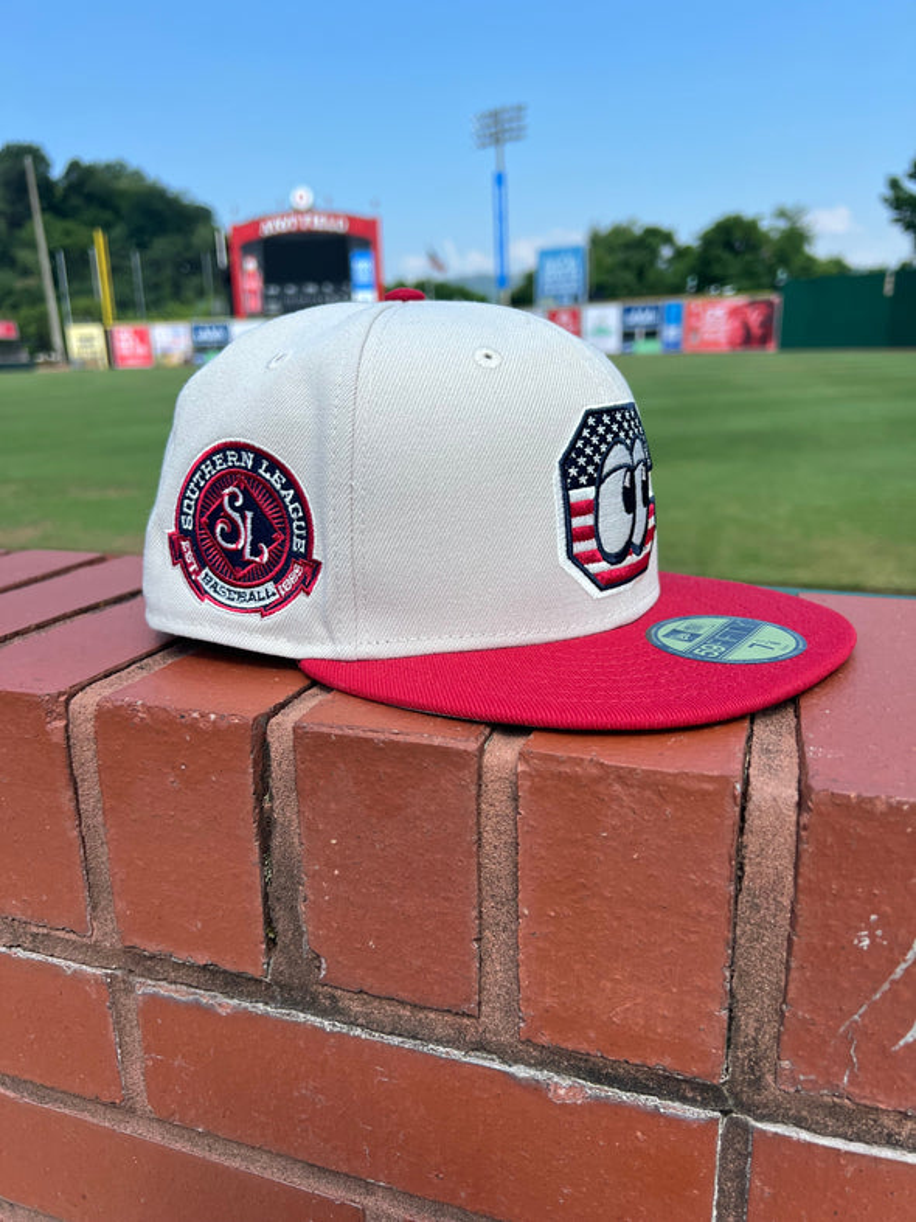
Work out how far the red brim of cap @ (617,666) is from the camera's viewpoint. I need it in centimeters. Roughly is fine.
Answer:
42 cm.
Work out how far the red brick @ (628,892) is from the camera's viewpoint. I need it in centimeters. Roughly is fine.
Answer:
36 cm.
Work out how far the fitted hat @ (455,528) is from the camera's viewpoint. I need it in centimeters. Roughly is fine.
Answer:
43 cm.
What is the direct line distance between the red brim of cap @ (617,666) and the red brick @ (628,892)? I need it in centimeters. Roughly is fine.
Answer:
8 cm.
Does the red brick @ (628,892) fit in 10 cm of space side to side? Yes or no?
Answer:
Yes.
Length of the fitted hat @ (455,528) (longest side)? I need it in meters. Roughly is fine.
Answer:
0.25 m.
